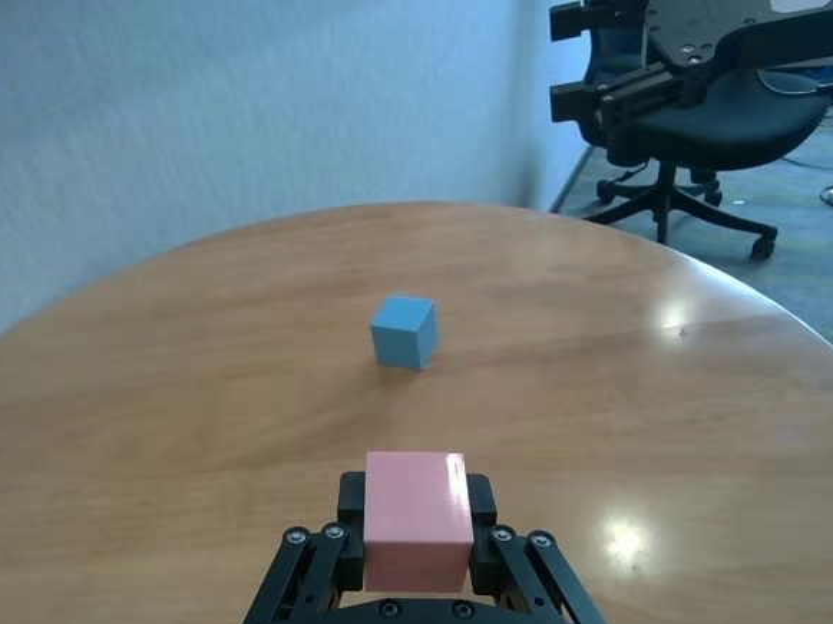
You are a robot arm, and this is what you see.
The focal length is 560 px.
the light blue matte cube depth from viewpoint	32.2 cm
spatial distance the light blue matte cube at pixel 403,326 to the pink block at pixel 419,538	19.0 cm
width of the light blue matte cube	4.1 cm
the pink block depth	14.3 cm
